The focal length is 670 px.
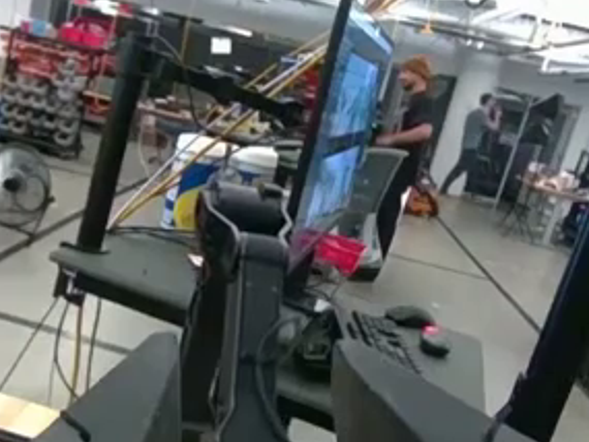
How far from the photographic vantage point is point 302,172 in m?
1.008

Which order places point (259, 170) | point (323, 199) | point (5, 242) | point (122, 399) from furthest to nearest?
point (5, 242) > point (259, 170) > point (323, 199) > point (122, 399)

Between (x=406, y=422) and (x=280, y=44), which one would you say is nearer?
(x=406, y=422)

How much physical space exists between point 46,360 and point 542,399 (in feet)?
8.020

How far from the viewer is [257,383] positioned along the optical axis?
53.6 centimetres

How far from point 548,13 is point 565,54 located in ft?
1.396

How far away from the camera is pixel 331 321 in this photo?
4.187 feet

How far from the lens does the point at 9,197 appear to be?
13.927 feet

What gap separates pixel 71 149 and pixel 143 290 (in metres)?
4.610

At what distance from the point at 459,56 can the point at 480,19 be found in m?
0.336

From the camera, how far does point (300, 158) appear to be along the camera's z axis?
1002mm

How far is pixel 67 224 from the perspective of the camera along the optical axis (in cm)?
446.1

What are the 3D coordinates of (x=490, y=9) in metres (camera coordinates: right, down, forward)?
(1.434, -1.577, 5.300)

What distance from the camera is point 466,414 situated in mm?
81

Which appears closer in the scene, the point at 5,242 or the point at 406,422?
the point at 406,422

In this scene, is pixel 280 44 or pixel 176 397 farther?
pixel 280 44

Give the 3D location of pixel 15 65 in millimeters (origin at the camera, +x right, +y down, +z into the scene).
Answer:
(-2250, -1259, 5181)

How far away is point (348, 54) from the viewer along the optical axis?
39.93 inches

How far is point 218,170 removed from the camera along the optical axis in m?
1.433

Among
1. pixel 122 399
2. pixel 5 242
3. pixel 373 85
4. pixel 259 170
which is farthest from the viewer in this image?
pixel 5 242

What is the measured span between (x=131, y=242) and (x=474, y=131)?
15.978ft

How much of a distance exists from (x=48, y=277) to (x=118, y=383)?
12.308 feet

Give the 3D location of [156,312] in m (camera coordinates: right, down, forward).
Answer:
(-0.237, 0.156, 1.111)
